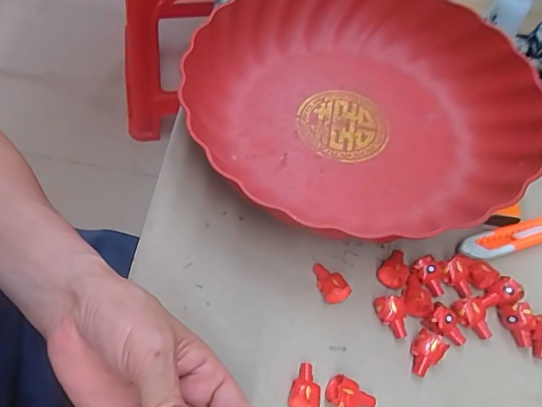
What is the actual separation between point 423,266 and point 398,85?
16.5cm

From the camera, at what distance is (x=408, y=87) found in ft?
1.294

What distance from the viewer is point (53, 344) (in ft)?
0.712

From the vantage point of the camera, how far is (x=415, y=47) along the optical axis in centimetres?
40.3

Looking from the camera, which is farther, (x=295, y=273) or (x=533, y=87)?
(x=533, y=87)

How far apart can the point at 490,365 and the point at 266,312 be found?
0.448 ft

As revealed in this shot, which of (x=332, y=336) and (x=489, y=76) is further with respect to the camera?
(x=489, y=76)

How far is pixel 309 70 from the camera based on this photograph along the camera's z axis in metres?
0.403

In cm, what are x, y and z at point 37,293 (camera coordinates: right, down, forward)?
(-12.7, 4.9, 23.4)

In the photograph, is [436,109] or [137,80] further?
[137,80]

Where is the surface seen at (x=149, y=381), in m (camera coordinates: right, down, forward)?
(-0.055, 0.079, 0.197)

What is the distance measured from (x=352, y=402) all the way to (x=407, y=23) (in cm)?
30.2

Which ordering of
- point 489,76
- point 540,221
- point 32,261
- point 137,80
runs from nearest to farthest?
point 32,261 < point 540,221 < point 489,76 < point 137,80

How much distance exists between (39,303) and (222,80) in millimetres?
225

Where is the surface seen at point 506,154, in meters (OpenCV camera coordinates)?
(0.163, -0.034, 0.343)

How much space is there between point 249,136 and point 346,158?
0.245ft

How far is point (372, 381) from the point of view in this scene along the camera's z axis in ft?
0.904

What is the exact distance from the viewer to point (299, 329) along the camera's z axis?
0.284 metres

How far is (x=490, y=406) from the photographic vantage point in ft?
0.913

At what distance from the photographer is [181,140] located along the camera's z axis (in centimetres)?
33.6

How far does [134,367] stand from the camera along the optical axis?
0.198m

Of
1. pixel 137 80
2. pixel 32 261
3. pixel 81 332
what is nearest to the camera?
pixel 81 332

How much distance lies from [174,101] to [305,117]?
31.51 inches
